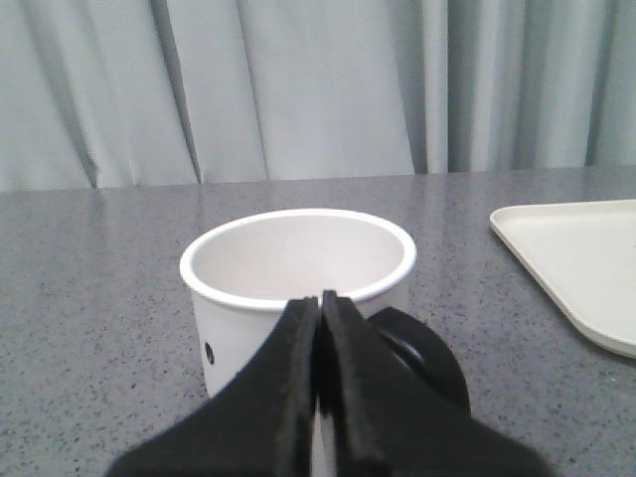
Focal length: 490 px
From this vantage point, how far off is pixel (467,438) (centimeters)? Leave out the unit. 6.1
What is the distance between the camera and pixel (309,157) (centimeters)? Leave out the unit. 62.8
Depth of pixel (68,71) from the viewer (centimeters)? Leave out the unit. 59.9
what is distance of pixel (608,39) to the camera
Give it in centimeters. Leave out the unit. 60.2
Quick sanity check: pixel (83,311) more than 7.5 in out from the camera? Yep
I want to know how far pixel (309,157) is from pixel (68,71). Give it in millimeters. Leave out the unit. 312
